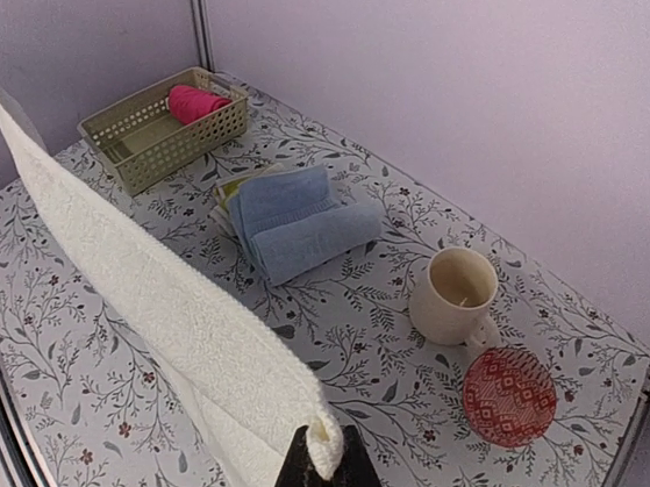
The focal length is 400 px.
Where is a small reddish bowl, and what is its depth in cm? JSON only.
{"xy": [508, 386], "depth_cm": 42.0}
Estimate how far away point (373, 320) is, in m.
0.498
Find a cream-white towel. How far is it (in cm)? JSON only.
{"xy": [244, 389], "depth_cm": 13.1}
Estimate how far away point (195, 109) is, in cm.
70.9
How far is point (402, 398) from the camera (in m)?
0.431
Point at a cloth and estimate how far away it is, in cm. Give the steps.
Position in the image: (293, 227)
Edge pixels: (284, 173), (326, 260)
Apparent span = √((326 - 284)² + (260 - 173)²) = 97 px
Actual span ≈ 13.8 cm
Distance from the camera = focal length · actual span / apparent span = 400 · 13.8 / 97 = 56.9 cm
